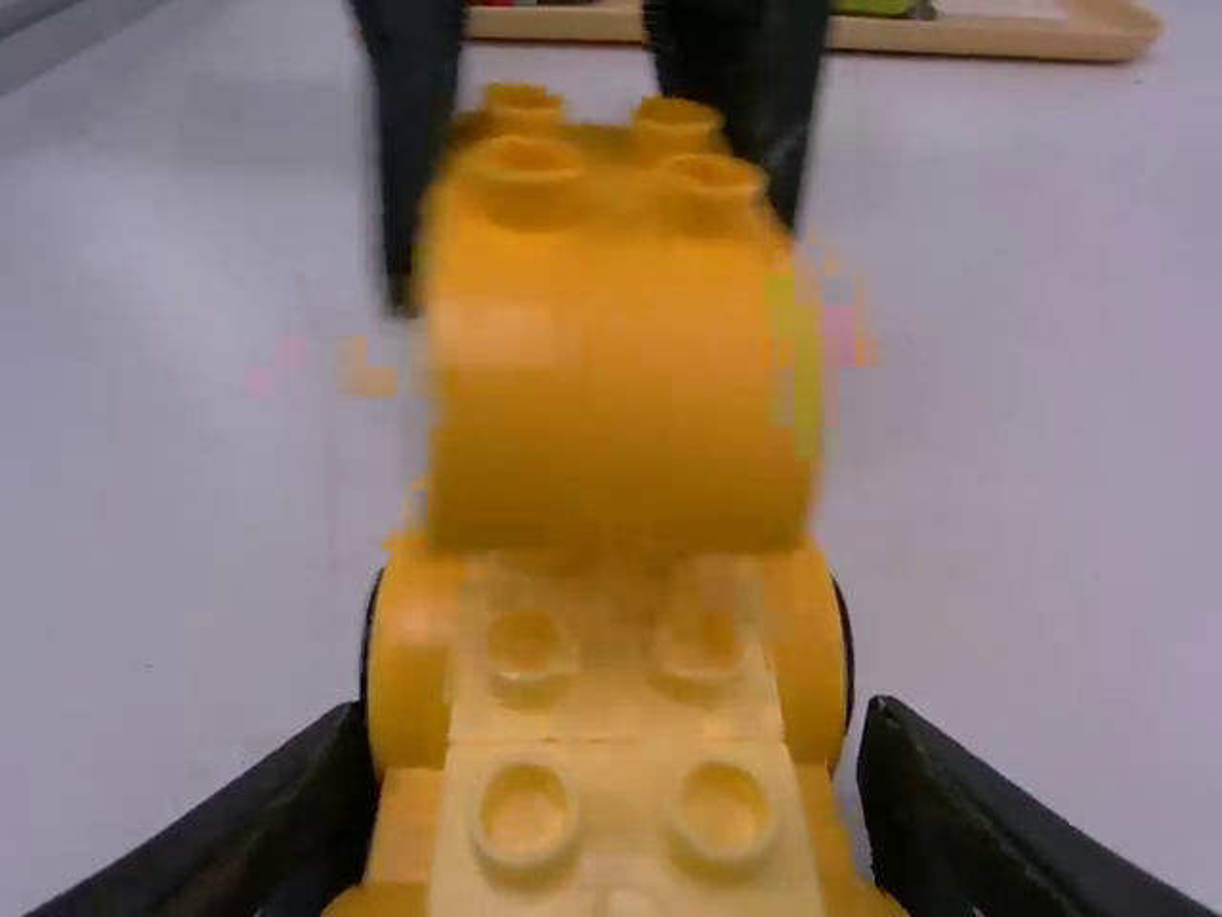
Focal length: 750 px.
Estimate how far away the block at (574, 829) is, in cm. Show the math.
Physical span ≈ 3.1 cm
Opposite edges: (440, 829), (804, 829)
Span in pixels = 804 - 440 = 364 px
Depth = focal length · physical span / span in pixels = 750 · 3.1 / 364 = 6.4 cm
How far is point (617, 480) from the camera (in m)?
0.063
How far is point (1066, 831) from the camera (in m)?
0.061
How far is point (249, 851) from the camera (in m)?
0.065
